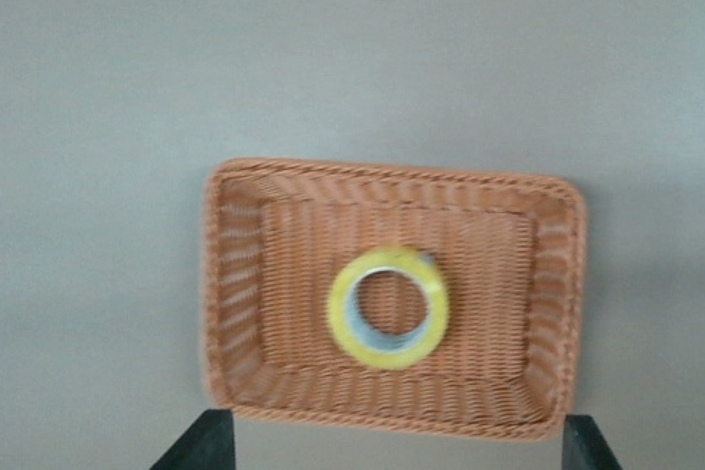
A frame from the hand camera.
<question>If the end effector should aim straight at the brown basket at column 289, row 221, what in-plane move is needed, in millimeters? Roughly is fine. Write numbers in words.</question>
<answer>Left: one hundred thirty-eight millimetres / up: forty millimetres.</answer>
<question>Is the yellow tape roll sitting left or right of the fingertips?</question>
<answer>Left.</answer>
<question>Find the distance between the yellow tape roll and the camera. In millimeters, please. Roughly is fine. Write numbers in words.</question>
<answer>Five hundred thirty-one millimetres.</answer>
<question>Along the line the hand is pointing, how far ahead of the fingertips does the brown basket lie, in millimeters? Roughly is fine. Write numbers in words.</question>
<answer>Four hundred four millimetres.</answer>
